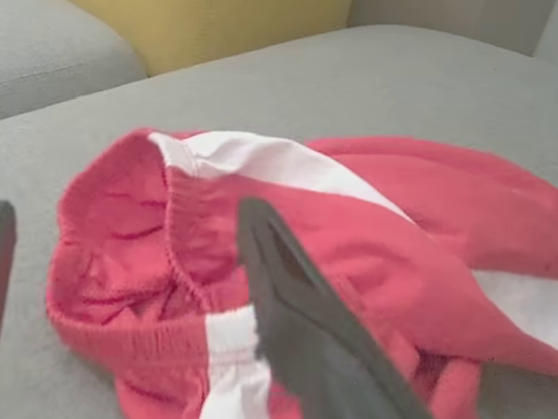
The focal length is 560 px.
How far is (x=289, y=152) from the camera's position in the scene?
0.839 ft

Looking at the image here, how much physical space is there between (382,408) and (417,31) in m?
0.69

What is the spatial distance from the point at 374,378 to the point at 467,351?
176 mm

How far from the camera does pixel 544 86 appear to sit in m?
0.57

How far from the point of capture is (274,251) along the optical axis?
9.6 centimetres

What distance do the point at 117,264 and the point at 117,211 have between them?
1.17 inches

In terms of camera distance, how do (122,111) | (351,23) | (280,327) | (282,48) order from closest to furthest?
(280,327)
(122,111)
(282,48)
(351,23)

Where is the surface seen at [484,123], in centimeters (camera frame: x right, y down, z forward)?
(15.1, -6.6, 47.7)

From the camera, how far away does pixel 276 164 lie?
0.840 feet

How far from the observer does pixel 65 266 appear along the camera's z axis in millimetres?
222

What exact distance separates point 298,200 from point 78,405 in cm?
12.3

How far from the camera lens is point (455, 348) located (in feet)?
0.77

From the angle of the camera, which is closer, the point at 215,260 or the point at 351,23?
the point at 215,260

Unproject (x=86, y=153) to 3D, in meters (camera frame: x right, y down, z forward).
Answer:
(-0.124, -0.036, 0.353)

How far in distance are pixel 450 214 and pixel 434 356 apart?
0.06 meters

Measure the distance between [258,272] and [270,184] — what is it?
16.4 centimetres

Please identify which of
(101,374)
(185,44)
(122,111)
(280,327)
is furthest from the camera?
(185,44)

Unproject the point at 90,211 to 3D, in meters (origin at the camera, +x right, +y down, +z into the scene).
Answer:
(-0.086, 0.001, 0.251)

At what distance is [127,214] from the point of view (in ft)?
0.86

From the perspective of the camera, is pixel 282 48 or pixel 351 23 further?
pixel 351 23

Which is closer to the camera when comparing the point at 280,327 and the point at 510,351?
the point at 280,327

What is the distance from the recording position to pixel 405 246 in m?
0.24

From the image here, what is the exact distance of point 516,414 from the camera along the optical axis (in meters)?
0.26
